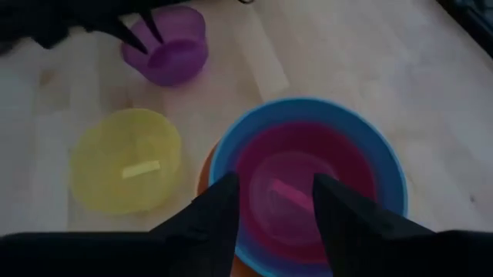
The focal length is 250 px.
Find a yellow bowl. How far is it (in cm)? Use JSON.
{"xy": [125, 158], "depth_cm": 31.0}
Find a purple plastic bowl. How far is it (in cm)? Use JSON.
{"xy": [173, 61], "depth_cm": 37.0}
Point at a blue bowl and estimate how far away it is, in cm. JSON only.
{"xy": [317, 111], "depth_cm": 23.2}
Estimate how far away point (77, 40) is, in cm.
41.2
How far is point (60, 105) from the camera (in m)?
0.353
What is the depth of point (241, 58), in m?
0.382
